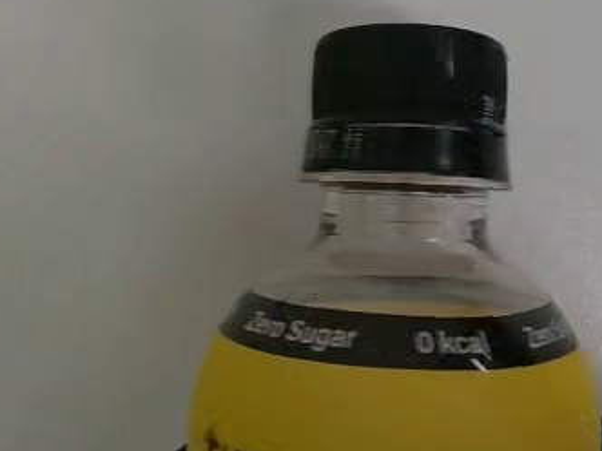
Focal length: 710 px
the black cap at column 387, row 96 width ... 3 cm.
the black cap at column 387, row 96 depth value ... 10 cm.
